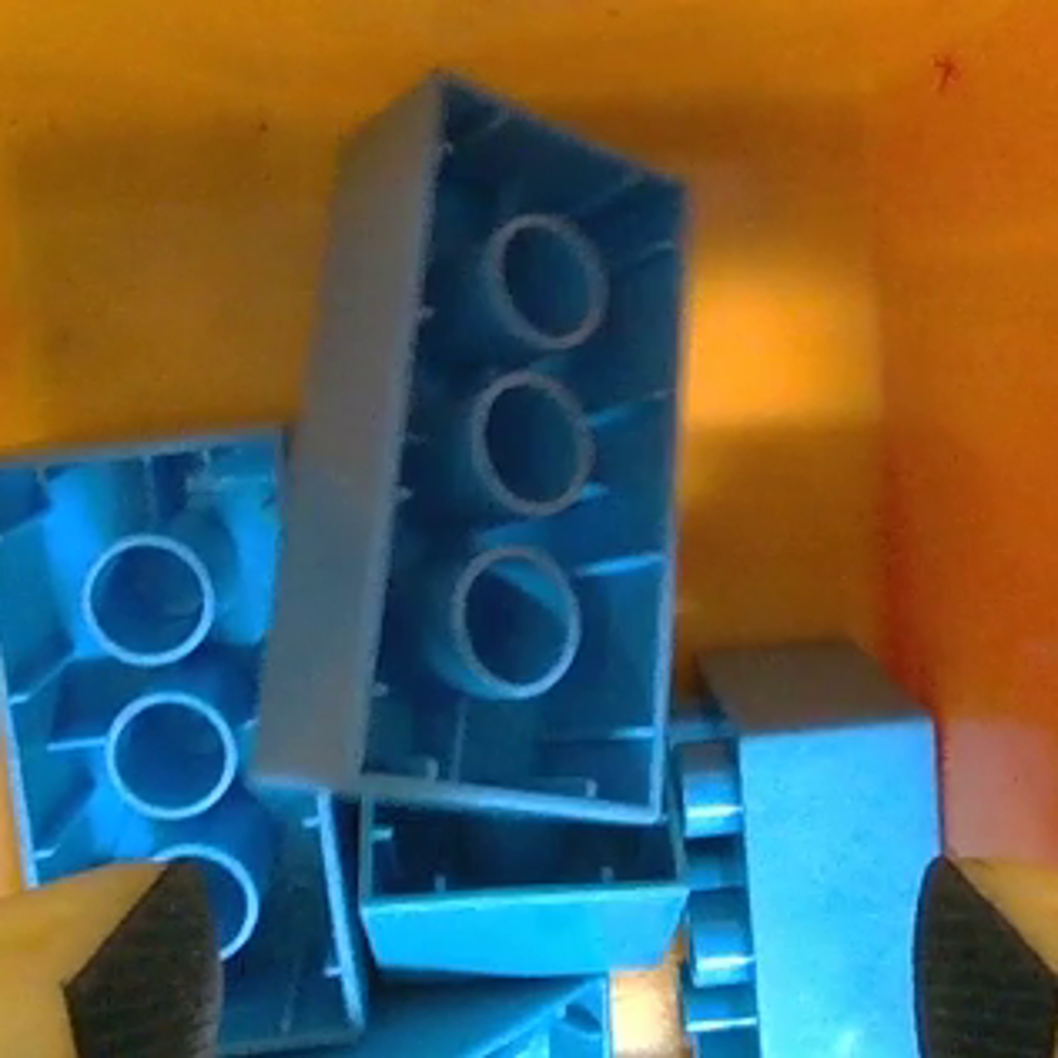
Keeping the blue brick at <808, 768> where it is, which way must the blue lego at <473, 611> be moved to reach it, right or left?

right

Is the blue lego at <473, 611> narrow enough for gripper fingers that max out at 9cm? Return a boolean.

true

